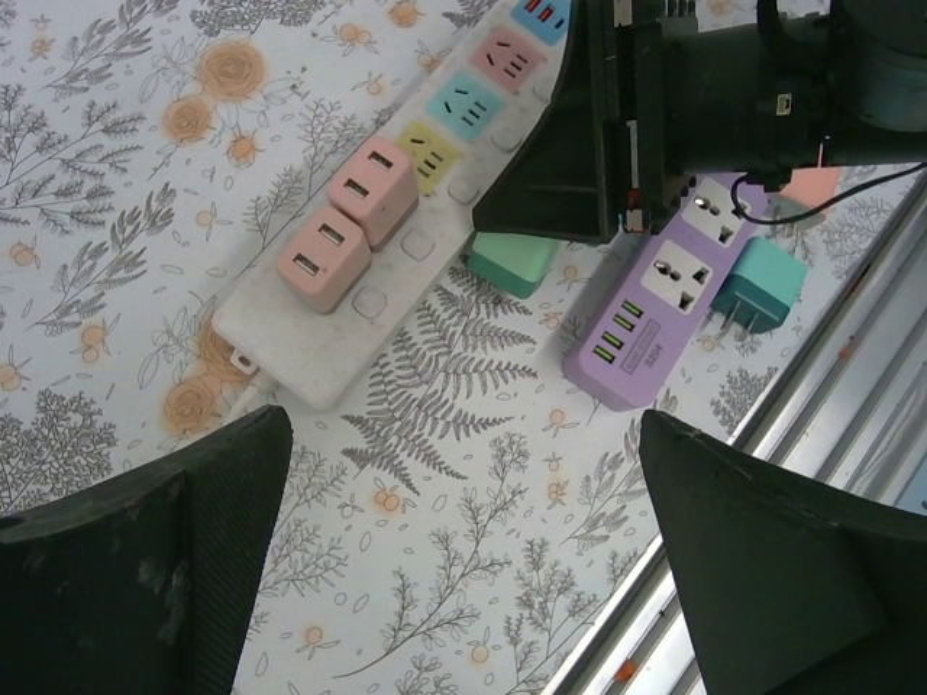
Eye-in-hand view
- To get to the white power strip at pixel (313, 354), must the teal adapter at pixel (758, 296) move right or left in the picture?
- Left
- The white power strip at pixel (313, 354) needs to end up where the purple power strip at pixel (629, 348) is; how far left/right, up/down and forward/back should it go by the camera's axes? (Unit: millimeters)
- Right: 169 millimetres, up: 3 millimetres, forward: 19 millimetres
